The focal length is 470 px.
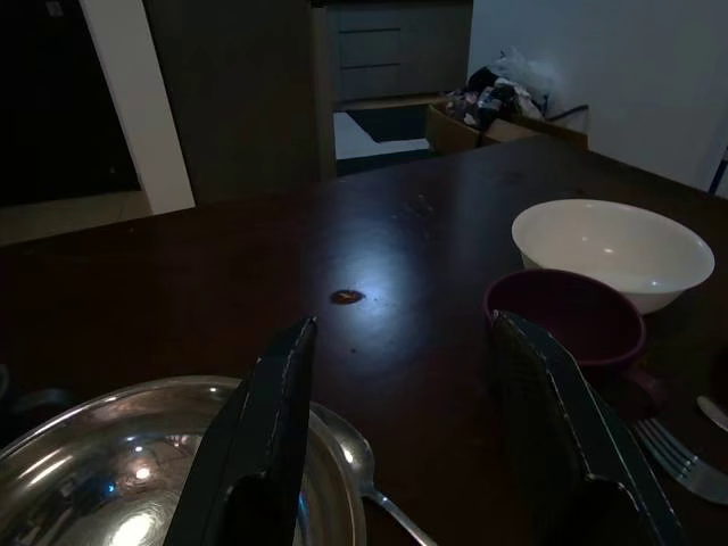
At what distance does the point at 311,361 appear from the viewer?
10.1 centimetres

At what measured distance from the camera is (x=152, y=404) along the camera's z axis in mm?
242

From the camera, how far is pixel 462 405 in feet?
1.034

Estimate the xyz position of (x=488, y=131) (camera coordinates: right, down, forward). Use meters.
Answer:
(0.457, -0.536, 1.751)

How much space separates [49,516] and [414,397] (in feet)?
0.688

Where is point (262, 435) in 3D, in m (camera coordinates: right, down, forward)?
(-0.016, 0.025, 0.072)

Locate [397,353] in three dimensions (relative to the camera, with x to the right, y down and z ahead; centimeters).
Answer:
(2.3, 6.1, 35.9)

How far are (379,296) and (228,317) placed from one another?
132 millimetres

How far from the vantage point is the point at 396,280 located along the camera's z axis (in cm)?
43.8

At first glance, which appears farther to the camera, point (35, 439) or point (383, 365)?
point (383, 365)

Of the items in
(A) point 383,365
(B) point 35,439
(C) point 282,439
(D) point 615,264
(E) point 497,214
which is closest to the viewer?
(C) point 282,439

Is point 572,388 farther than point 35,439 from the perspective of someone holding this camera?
No

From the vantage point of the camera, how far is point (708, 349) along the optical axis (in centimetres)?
35.4

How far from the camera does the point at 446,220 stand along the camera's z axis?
537mm

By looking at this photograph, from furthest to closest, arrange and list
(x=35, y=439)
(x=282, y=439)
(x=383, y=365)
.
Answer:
(x=383, y=365)
(x=35, y=439)
(x=282, y=439)

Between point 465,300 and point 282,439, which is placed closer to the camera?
point 282,439

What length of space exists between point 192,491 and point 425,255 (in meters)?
0.421

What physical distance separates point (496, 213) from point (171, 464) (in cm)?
43.6

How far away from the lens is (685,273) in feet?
1.244

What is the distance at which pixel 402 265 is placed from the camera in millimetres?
459

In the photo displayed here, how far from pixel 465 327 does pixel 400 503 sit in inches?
6.38

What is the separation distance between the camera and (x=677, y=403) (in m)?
0.313

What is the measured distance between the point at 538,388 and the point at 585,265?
1.339ft
